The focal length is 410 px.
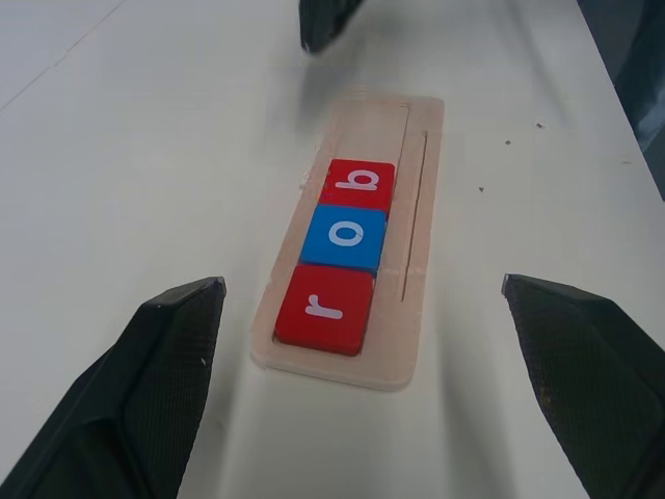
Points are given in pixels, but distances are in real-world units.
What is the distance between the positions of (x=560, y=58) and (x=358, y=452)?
0.266m

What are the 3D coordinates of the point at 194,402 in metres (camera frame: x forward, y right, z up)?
(0.081, -0.027, -0.030)

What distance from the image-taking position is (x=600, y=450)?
7.1 centimetres

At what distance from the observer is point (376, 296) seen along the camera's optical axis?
6.29 inches

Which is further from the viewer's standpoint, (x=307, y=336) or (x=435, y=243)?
(x=435, y=243)

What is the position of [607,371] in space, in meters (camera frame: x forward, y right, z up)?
(0.067, 0.046, -0.020)

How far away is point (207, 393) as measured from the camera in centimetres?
8.8

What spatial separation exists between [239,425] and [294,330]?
1.54 inches

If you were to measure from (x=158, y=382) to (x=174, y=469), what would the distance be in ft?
0.058

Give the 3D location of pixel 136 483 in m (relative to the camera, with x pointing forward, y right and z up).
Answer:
(0.062, -0.030, -0.036)

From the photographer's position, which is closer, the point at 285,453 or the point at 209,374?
the point at 209,374

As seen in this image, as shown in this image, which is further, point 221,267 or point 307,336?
point 221,267

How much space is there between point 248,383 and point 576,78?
25.5 cm

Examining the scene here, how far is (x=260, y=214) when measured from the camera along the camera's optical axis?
0.188 meters

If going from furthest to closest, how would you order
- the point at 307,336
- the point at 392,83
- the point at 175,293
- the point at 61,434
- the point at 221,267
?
1. the point at 392,83
2. the point at 221,267
3. the point at 307,336
4. the point at 175,293
5. the point at 61,434

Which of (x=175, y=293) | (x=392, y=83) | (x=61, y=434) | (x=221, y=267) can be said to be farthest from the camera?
(x=392, y=83)

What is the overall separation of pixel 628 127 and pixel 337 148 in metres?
0.160

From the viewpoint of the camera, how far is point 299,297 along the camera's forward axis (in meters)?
0.137

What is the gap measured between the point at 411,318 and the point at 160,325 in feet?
0.337

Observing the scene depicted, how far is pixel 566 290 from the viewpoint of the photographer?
0.082 metres

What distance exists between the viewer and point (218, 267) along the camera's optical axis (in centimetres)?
17.2

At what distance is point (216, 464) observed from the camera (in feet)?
0.423

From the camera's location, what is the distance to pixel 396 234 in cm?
17.7
